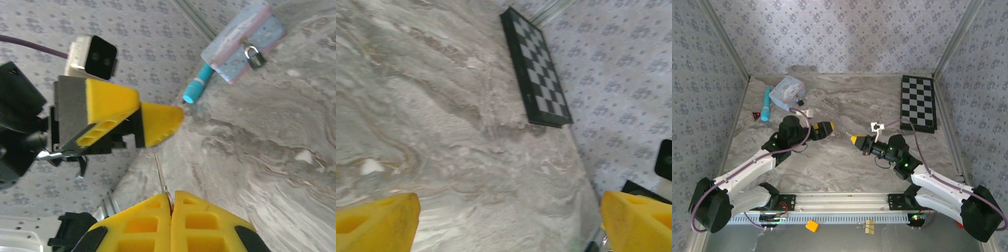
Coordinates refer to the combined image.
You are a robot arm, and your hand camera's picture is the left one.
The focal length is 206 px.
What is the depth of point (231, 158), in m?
0.37
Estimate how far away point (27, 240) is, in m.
0.35
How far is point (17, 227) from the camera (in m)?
0.36
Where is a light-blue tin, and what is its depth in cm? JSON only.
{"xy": [239, 39], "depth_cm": 45.7}
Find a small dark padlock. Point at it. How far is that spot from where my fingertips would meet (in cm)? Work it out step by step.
Where the fingertips would meet: at (170, 203), depth: about 9.3 cm
Small dark padlock: at (253, 56), depth: about 46.1 cm
Ahead = object depth - fingertip depth = 46.1 - 9.3 = 36.8 cm
Right of the fingertips: about 19.0 cm
Down from the fingertips: about -19.5 cm
Total distance = sqrt(ahead^2 + right^2 + down^2) = sqrt(36.8^2 + 19.0^2 + (-19.5)^2) = 45.8 cm
